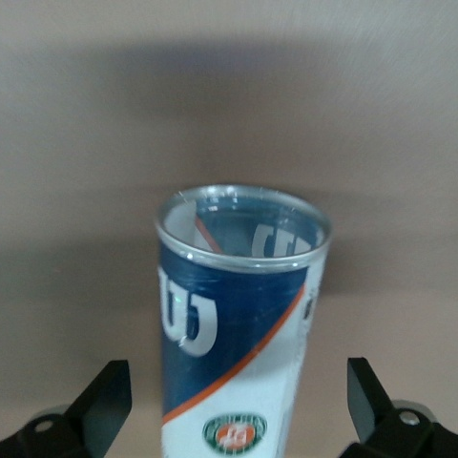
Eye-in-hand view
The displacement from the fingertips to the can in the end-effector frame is 0.000 m to the right, 0.045 m up and 0.043 m forward.
